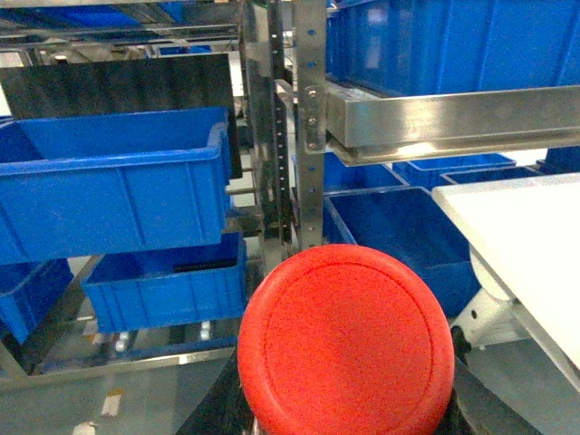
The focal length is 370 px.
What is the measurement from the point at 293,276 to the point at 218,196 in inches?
22.06

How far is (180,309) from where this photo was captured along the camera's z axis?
3.244ft

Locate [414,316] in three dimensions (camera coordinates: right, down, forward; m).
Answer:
(0.022, 0.017, 0.069)

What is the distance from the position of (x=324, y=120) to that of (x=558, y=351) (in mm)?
496

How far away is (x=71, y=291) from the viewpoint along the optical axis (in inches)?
45.53

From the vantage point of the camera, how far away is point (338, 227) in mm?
1003

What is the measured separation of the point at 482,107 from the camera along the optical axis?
55.8 centimetres

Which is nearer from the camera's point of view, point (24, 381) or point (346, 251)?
point (346, 251)

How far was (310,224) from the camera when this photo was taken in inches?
32.19

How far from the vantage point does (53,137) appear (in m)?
0.82

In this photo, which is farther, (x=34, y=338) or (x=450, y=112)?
(x=34, y=338)

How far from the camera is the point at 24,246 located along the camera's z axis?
22.74 inches

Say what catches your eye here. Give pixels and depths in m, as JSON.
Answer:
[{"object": "red button", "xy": [346, 340], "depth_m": 0.068}]

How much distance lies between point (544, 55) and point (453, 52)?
14.7cm

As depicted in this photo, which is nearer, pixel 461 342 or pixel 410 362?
pixel 410 362

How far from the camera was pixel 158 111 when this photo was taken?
0.82 metres

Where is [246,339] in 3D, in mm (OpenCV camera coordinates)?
(-9, 21, 67)

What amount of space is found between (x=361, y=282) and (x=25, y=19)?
2.591 feet
